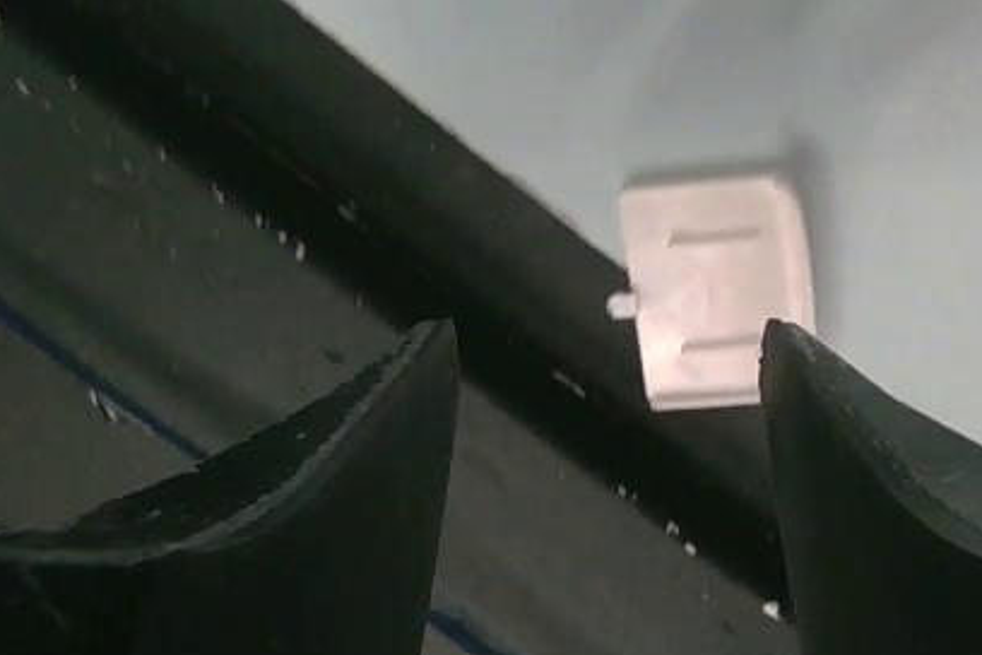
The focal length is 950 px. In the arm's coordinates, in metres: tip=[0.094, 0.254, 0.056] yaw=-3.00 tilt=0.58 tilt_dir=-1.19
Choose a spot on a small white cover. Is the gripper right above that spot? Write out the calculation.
Small white cover: at (718, 287)
Going straight down, the gripper lands at: (642, 249)
Gap right in the picture ≈ 0.016 m
Gap up in the picture ≈ -0.008 m
Picture right, in the arm's axes = (cos(yaw), sin(yaw)) = (cos(-3.00), sin(-3.00)) = (-0.990, -0.141)
Picture up, in the arm's axes = (-sin(yaw), cos(yaw)) = (0.141, -0.990)
Move = gap right * picture right + gap up * picture up = 0.016 * (-0.990, -0.141) + (-0.008) * (0.141, -0.990) = (-0.017, 0.006) m
Goal = tip + move = (0.094, 0.254) + (-0.017, 0.006) = (0.077, 0.260) m
Length of the move = sqrt((-0.017)^2 + 0.006^2) = 0.018 m
Lined up (within 0.02 m)? 0.018 < 0.02, so yes
